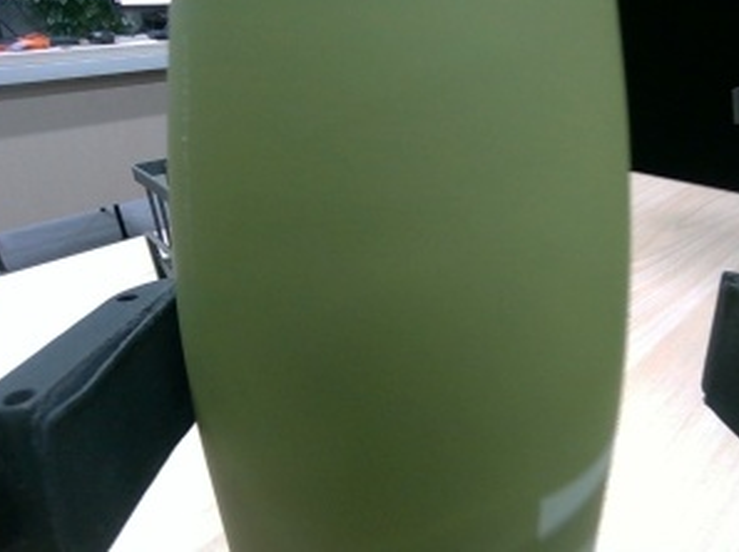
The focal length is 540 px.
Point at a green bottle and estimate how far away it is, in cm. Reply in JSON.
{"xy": [399, 254], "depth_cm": 5.2}
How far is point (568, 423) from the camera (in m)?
0.066
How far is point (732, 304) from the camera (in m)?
0.090
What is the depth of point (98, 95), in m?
1.408
